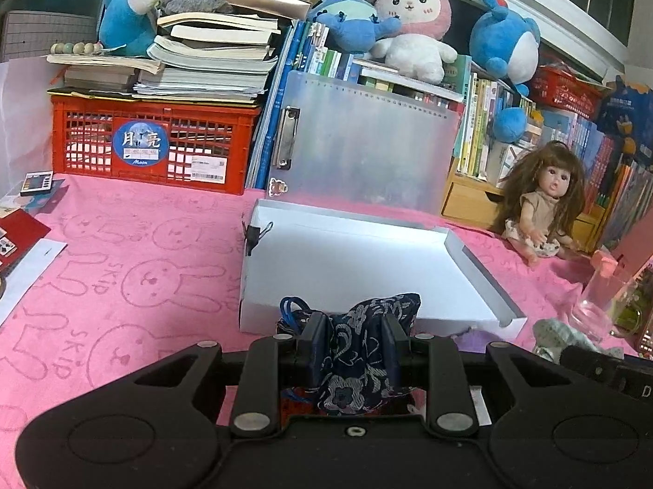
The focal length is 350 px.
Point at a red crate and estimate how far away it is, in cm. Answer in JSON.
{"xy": [148, 141], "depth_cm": 48.0}
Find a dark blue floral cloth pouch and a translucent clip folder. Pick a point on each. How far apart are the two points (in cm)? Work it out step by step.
Dark blue floral cloth pouch: pixel (352, 363), depth ≈ 14.0 cm
Translucent clip folder: pixel (366, 141), depth ≈ 57.6 cm
Difference in the image plane ≈ 21.9 cm
Depth difference = 57.6 - 14.0 = 43.6 cm
Distance = √(difference in the image plane² + depth difference²) = √(21.9² + 43.6²) = 48.8 cm
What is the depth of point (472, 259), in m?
0.471
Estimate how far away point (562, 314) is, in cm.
44.1
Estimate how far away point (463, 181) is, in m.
0.669
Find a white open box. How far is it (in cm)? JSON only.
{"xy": [264, 312], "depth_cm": 27.3}
